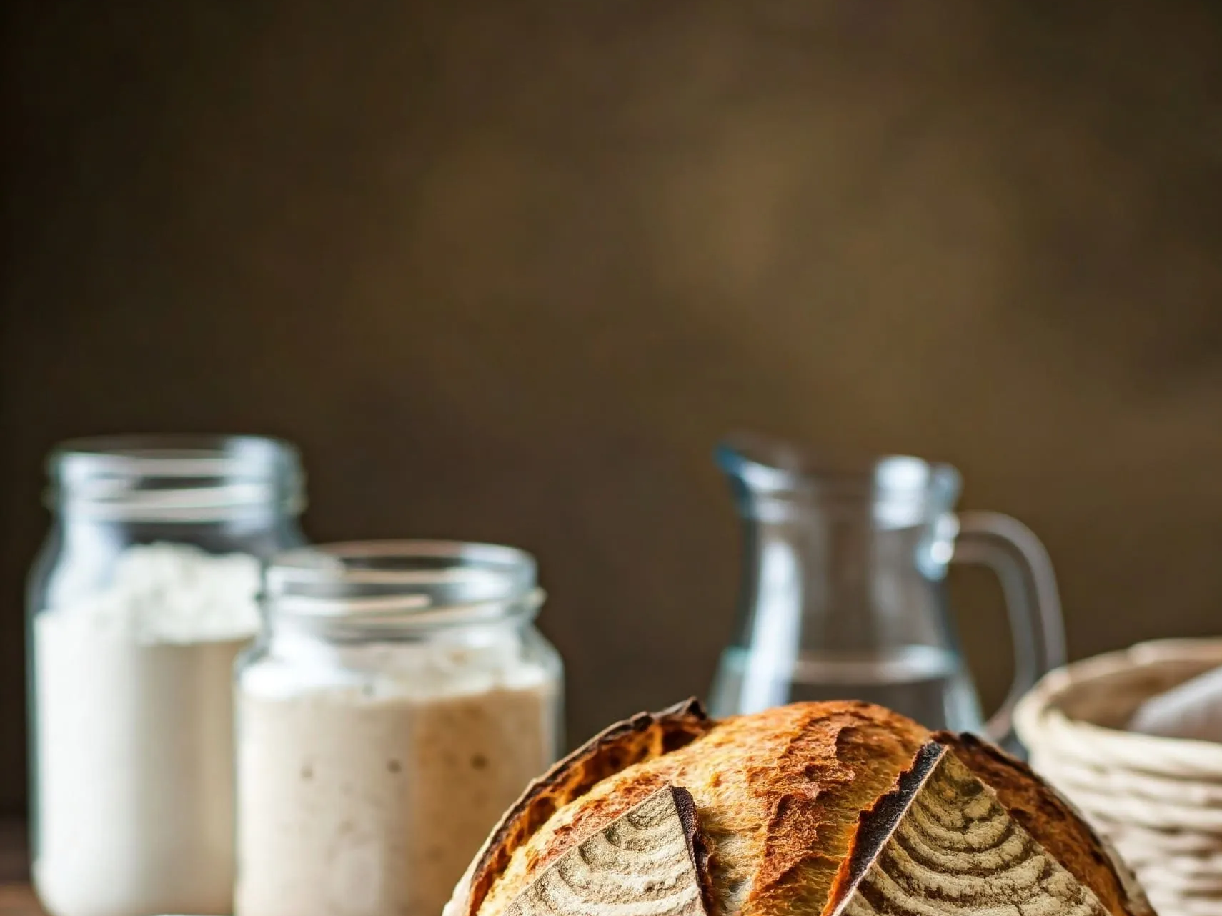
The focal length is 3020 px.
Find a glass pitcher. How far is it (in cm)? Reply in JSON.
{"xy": [871, 588], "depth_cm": 120.0}
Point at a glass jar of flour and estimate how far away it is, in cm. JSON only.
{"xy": [145, 664], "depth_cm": 116.5}
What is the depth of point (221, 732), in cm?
117.7
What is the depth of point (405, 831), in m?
1.075
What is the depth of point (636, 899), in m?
0.917
